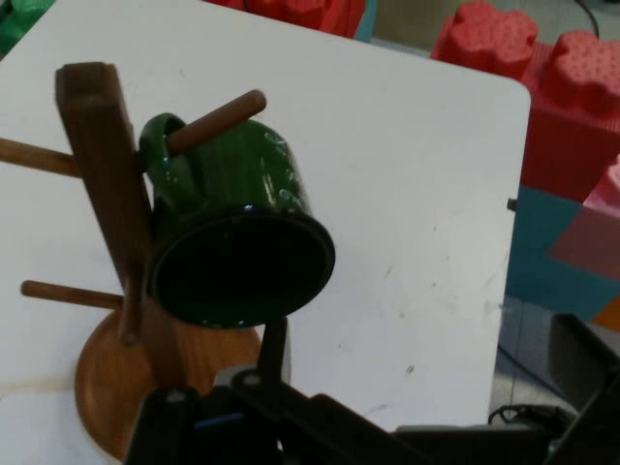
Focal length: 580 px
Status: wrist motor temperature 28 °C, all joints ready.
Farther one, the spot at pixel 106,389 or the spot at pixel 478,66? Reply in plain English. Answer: Comparing the spot at pixel 106,389 with the spot at pixel 478,66, the object at greater depth is the spot at pixel 478,66.
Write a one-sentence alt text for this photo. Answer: A green mug hangs from a peg on a wooden stand on a white table, with dark gripper parts in the foreground.
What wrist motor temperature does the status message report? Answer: 28 °C
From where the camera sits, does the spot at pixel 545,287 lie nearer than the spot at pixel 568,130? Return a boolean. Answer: false
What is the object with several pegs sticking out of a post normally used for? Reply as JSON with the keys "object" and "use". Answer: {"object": "mug tree", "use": "hanging mugs by their handles"}
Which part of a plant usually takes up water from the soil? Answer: The roots
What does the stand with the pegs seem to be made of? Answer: Brown wood
